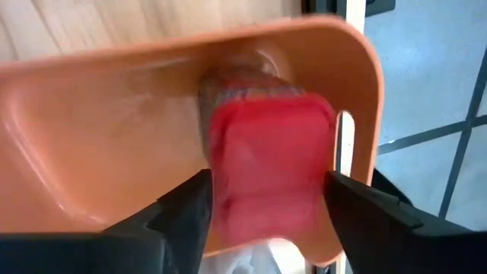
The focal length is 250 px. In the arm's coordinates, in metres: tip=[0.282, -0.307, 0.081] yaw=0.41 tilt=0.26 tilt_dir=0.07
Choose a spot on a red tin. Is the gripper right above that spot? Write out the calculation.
Red tin: pixel (267, 164)
Spot straight below the gripper: (271, 180)
Offset right in the picture: about -0.004 m
Offset up in the picture: about 0.013 m
Picture right, in the arm's axes = (cos(yaw), sin(yaw)) = (cos(0.41), sin(0.41)) = (0.917, 0.399)
Picture up, in the arm's axes = (-sin(yaw), cos(yaw)) = (-0.399, 0.917)
Move = offset right * picture right + offset up * picture up = -0.004 * (0.917, 0.399) + 0.013 * (-0.399, 0.917) = (-0.009, 0.010) m
Target = tip + move = (0.282, -0.307) + (-0.009, 0.010) = (0.273, -0.297) m
Length of the move = sqrt((-0.009)^2 + 0.010^2) = 0.013 m
Lined up (within 0.02 m)? 0.013 < 0.02, so yes
